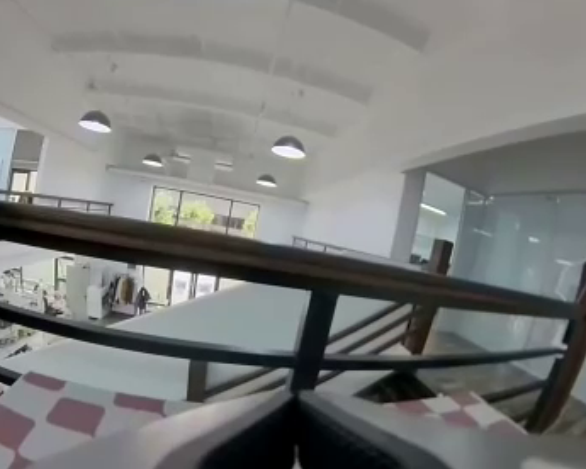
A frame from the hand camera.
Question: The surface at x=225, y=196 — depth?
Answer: 5.18m.

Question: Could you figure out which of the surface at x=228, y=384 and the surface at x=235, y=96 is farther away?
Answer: the surface at x=235, y=96

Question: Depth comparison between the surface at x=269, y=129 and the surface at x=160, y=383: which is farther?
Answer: Looks like the surface at x=269, y=129.

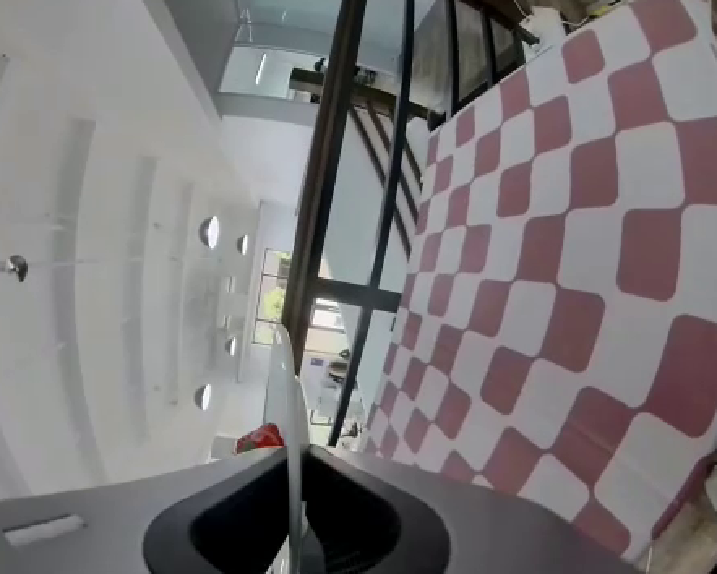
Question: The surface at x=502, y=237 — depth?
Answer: 0.37m.

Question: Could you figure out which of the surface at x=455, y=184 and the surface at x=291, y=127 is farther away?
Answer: the surface at x=291, y=127

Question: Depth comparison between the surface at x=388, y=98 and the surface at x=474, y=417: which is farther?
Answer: Looks like the surface at x=388, y=98.

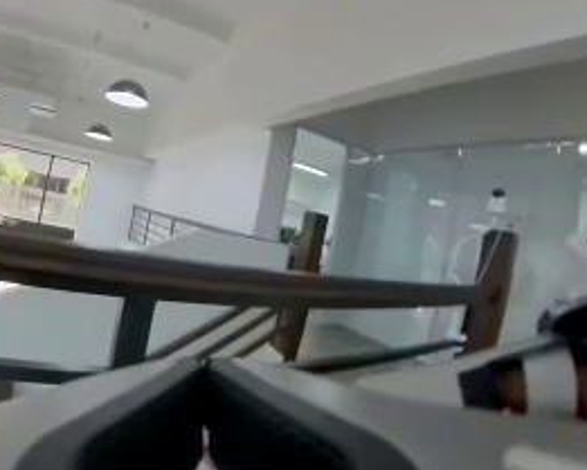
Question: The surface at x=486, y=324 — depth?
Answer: 1.62m.

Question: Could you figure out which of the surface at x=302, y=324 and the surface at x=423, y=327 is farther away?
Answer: the surface at x=423, y=327

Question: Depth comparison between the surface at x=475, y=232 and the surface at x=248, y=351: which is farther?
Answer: Looks like the surface at x=475, y=232.

